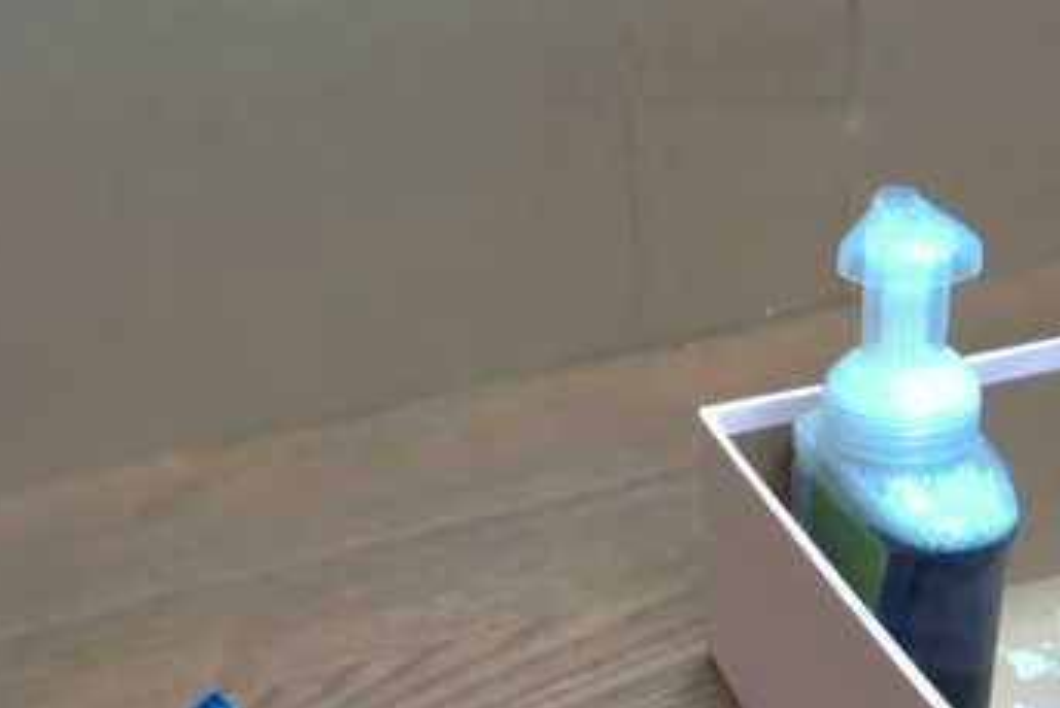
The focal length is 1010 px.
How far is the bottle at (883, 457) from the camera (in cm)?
28.7
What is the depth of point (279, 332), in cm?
58.6
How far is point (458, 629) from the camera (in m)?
0.416
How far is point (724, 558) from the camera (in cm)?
33.5
